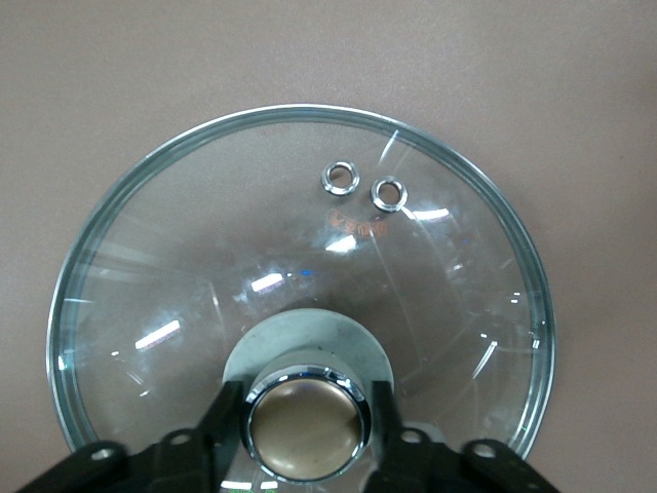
- Estimate how far from the lens the spot at pixel (410, 268) is.
A: 0.19 m B: 0.11 m
- A
- Would you say the spot at pixel (132, 302) lies more than 0.26 m from where the camera is?
A: Yes B: No
- B
- What's the distance from my viewpoint to the spot at pixel (26, 143)?
A: 0.18 m B: 0.39 m C: 0.85 m
- A
- the depth at the spot at pixel (472, 262)?
A: 0.10 m B: 0.19 m
- B
- distance from camera to the spot at pixel (17, 356)?
A: 0.37 m B: 0.19 m
- B
